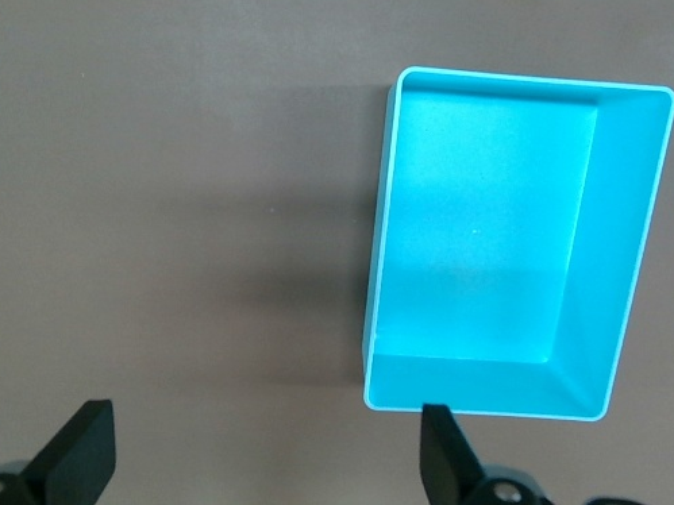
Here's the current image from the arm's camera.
Input: Where along the depth axis is the point at (301, 27), counting from the camera?
Output: ~50.8 cm.
Input: I'm wondering how far the point at (373, 308) is from the point at (531, 355).
Output: ~23.8 cm.
Input: Camera distance of the point at (531, 355)?
Output: ~61.9 cm.
Input: Work out how far the point at (373, 308) is from the camera's viewpoint.
Output: ~49.2 cm.
Input: For this image, determine the depth of the point at (627, 443).
Output: ~66.0 cm.
Input: I'd like the distance from the camera to the point at (362, 444).
Output: ~63.8 cm.
